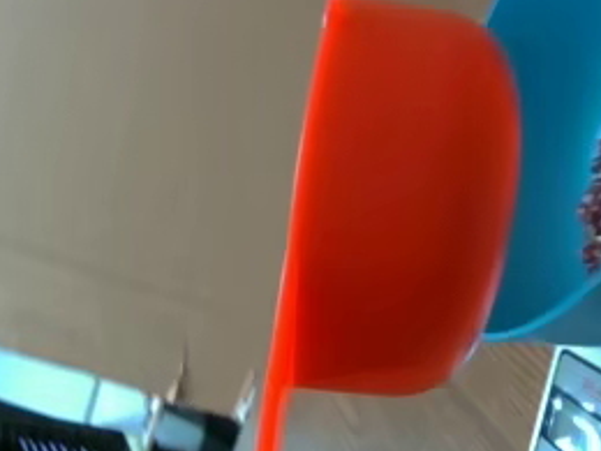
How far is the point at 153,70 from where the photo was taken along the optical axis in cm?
97.4

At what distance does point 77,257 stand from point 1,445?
28.13 inches

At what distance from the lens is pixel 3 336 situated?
3.358 feet

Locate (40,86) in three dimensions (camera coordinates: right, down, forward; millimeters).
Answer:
(-329, -173, 957)

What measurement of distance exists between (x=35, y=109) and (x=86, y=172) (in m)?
0.10

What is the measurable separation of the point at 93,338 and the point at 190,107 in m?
0.35

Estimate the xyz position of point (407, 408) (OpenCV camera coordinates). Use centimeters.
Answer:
(7.6, 13.0, 52.7)

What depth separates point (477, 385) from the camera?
0.44 m

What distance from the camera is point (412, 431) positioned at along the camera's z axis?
506 mm

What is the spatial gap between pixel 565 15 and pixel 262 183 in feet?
2.49

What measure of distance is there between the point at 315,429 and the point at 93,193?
47.2 cm

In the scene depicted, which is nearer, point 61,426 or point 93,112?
point 61,426

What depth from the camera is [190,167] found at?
1.01 m

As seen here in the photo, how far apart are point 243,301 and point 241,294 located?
11 mm

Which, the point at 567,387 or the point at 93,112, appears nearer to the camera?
the point at 567,387

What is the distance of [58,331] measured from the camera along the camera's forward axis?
103.5 centimetres

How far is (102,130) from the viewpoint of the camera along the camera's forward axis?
0.98m

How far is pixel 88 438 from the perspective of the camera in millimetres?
327

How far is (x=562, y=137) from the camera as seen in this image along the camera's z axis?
1.027 ft

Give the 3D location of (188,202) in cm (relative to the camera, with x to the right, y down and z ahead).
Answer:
(-15.3, -3.0, 102.6)
